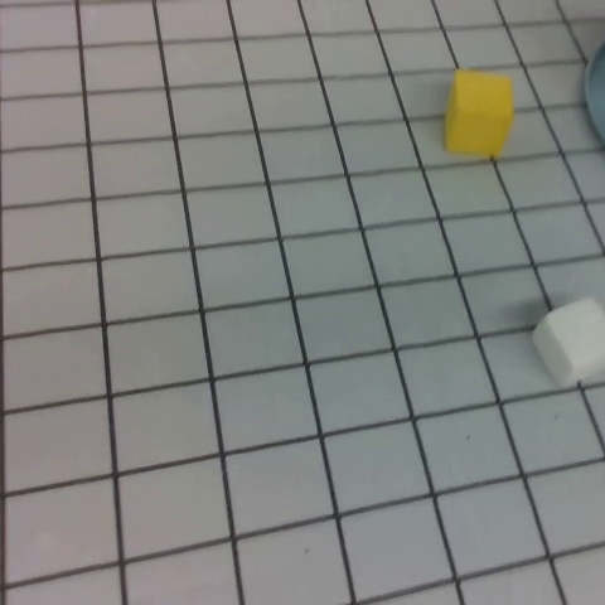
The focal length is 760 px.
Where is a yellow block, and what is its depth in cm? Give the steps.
Position in the image: (480, 101)
Opposite edges: (474, 153), (485, 72)
Apparent size = √((485 - 474)² + (153 - 72)²) = 82 px
True size ≈ 5.5 cm
Distance = focal length × true size / apparent size = 760 × 5.5 / 82 = 51.0 cm
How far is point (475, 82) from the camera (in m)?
0.531
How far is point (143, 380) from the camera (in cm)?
41.2
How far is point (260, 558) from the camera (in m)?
0.374
